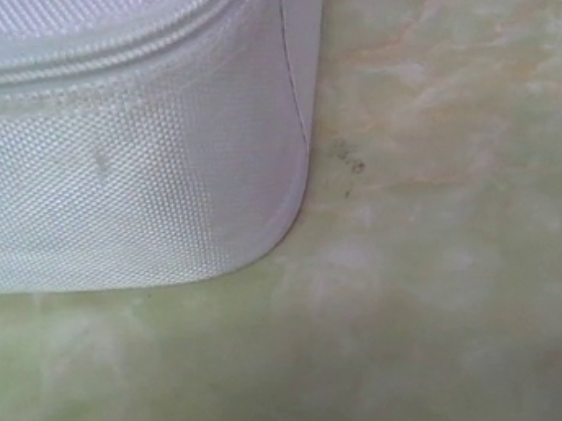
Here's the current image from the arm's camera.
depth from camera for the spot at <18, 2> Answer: Roughly 14.2 centimetres.
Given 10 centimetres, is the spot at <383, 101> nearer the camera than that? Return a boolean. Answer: false
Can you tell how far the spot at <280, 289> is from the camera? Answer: Looks like 19.6 centimetres.
